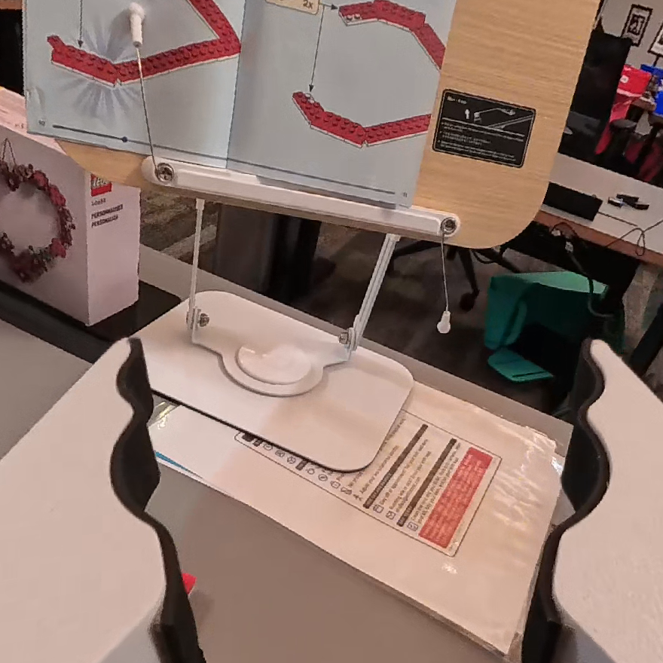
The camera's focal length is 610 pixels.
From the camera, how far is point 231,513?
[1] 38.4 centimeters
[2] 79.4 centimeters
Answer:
1
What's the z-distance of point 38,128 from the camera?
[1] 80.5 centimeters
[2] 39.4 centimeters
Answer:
2
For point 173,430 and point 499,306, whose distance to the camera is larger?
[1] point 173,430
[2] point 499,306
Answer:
2
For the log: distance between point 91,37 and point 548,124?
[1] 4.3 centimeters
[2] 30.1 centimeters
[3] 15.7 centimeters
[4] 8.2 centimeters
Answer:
2
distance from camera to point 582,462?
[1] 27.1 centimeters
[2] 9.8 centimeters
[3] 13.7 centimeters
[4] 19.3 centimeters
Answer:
2
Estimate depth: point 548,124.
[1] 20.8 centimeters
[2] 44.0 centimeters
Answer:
2
